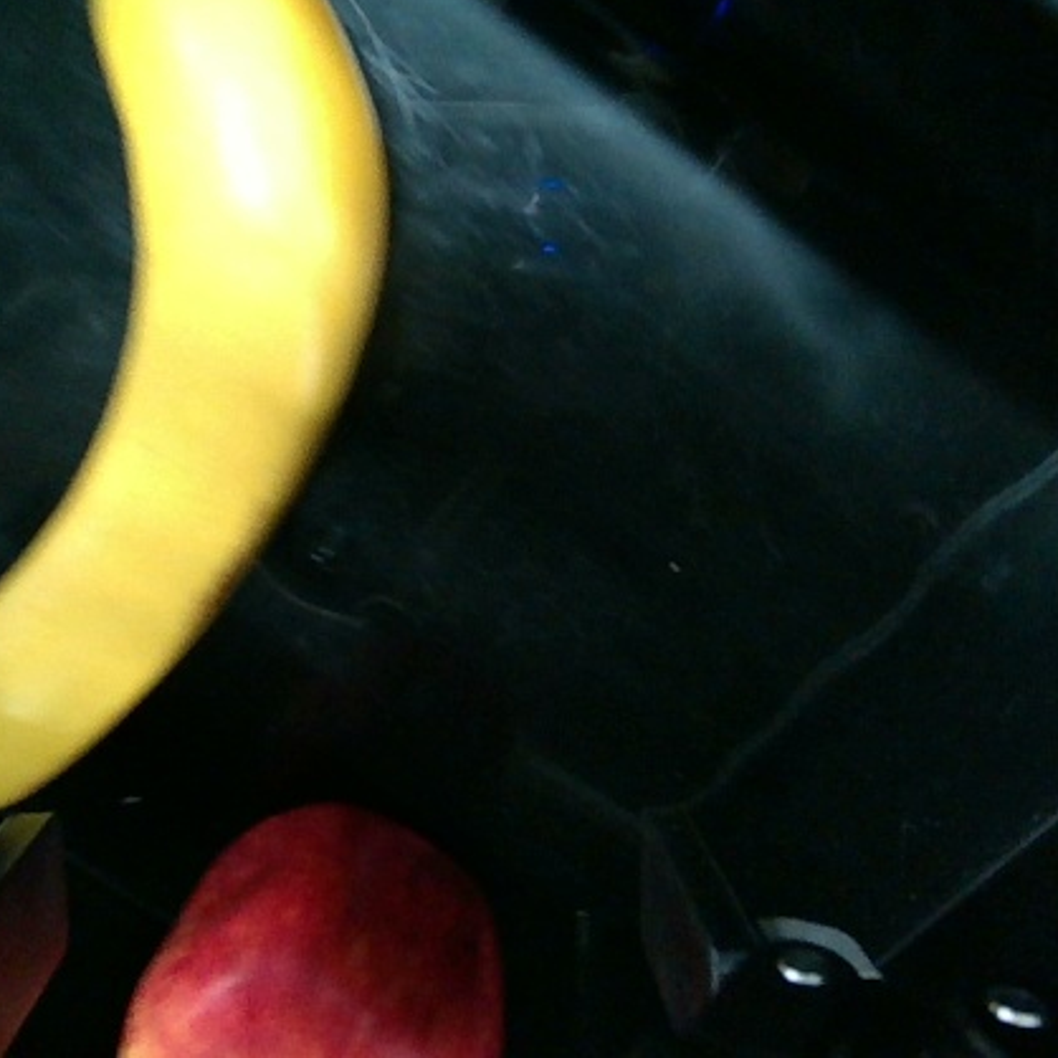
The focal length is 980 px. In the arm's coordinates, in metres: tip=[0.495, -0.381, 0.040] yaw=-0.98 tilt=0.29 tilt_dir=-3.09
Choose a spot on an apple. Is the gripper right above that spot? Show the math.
Apple: at (317, 940)
Where the gripper would land: (404, 682)
Offset right in the image ≈ -0.008 m
Offset up in the image ≈ -0.023 m
Image right, in the arm's axes = (cos(yaw), sin(yaw)) = (cos(-0.98), sin(-0.98)) = (0.557, -0.830)
Image up, in the arm's axes = (-sin(yaw), cos(yaw)) = (0.830, 0.557)
Move = offset right · image right + offset up · image up = -0.008 · (0.557, -0.830) + (-0.023) · (0.830, 0.557) = (-0.024, -0.006) m
Target = tip + move = (0.495, -0.381) + (-0.024, -0.006) = (0.471, -0.387) m
Distance to move = √((-0.024)² + (-0.006)²) = 0.025 m
Lined up (within 0.02 m)? 0.025 ≥ 0.02, so no
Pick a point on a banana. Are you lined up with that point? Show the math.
Banana: at (180, 363)
Where the gripper would land: (404, 682)
Offset right in the image ≈ -0.028 m
Offset up in the image ≈ 0.077 m
Image right, in the arm's axes = (cos(yaw), sin(yaw)) = (cos(-0.98), sin(-0.98)) = (0.557, -0.830)
Image up, in the arm's axes = (-sin(yaw), cos(yaw)) = (0.830, 0.557)
Move = offset right · image right + offset up · image up = -0.028 · (0.557, -0.830) + 0.077 · (0.830, 0.557) = (0.048, 0.066) m
Target = tip + move = (0.495, -0.381) + (0.048, 0.066) = (0.543, -0.315) m
Distance to move = √(0.048² + 0.066²) = 0.082 m
Lined up (within 0.02 m)? 0.082 ≥ 0.02, so no
